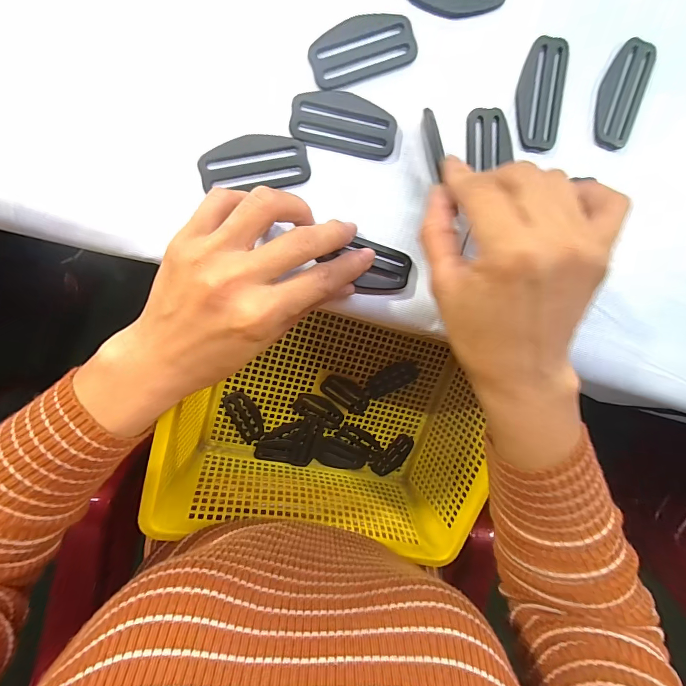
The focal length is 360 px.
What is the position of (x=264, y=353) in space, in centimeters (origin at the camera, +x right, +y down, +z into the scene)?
(-8.1, 1.1, 37.5)

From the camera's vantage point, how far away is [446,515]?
388mm

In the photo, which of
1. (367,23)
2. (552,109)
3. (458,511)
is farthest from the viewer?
(458,511)

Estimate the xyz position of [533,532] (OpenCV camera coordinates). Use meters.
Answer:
(0.119, 0.118, 0.227)

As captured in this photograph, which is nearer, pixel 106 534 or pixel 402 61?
pixel 402 61

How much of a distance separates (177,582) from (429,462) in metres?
0.308

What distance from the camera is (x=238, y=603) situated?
0.587ft

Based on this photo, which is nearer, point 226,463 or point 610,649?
point 610,649

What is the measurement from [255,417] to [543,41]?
379 mm

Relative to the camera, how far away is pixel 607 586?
8.74 inches

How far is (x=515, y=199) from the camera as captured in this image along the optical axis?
0.533 ft

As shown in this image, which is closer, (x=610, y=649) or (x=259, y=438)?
(x=610, y=649)

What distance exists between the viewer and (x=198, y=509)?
12.91 inches

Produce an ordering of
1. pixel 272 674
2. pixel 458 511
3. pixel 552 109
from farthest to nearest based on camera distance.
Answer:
pixel 458 511
pixel 552 109
pixel 272 674

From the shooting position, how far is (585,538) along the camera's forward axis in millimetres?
214

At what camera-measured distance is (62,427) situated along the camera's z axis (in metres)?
0.192

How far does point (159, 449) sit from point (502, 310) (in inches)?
10.23

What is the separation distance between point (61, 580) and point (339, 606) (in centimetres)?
33.9

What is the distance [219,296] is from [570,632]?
0.929 ft

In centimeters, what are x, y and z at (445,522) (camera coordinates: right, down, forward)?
(10.9, 19.0, 38.7)

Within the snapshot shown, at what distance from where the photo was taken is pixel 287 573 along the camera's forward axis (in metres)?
0.213

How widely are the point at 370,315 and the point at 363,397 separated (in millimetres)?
200

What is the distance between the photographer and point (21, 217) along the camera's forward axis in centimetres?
19.5
